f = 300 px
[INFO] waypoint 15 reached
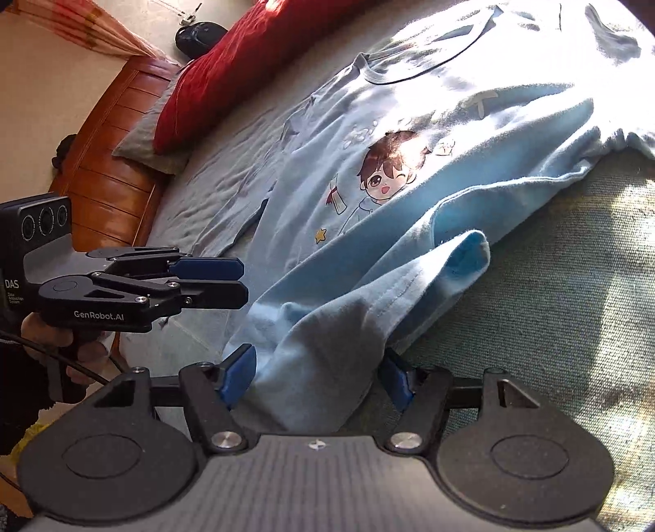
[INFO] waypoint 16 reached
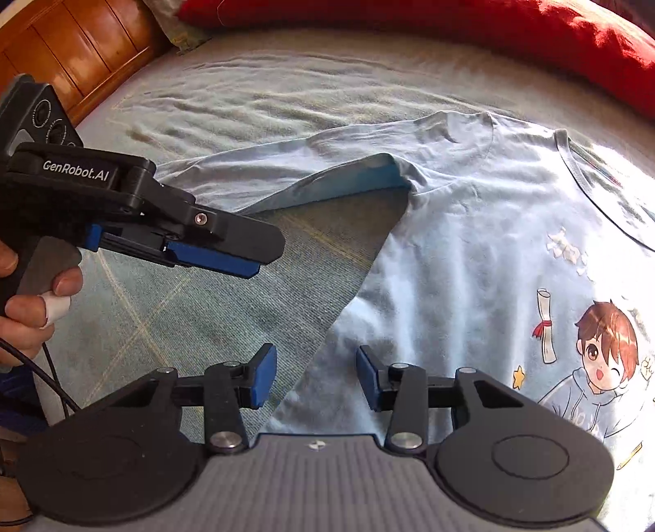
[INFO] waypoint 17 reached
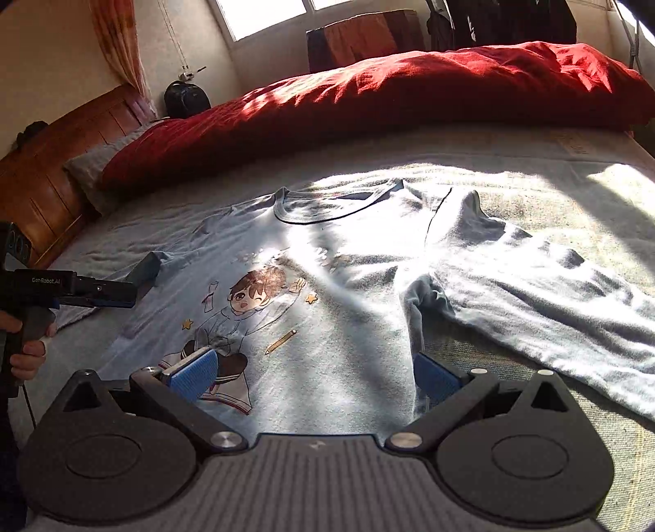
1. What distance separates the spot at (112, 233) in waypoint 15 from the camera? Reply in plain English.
I'd say 1096 millimetres.
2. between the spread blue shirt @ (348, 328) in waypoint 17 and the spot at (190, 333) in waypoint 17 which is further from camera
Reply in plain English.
Probably the spot at (190, 333) in waypoint 17.
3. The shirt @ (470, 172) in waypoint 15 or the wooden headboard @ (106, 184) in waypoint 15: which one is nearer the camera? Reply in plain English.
I'd say the shirt.
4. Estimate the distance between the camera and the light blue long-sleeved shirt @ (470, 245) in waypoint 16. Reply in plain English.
Its depth is about 187 millimetres.
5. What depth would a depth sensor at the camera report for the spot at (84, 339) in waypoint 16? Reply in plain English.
That's 233 millimetres.
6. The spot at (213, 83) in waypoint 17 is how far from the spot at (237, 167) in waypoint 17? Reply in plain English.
Close to 1835 millimetres.
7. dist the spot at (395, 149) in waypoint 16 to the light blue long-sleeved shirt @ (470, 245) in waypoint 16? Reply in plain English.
approx 121 millimetres
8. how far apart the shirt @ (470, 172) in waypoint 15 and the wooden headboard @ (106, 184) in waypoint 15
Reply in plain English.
Approximately 1425 millimetres.
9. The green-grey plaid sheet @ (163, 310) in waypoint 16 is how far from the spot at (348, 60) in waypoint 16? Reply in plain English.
Somewhere around 422 millimetres.
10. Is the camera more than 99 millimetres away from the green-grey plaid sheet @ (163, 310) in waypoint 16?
yes
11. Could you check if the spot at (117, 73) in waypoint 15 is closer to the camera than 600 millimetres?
no
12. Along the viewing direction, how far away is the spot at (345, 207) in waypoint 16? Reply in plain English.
The depth is 230 millimetres.
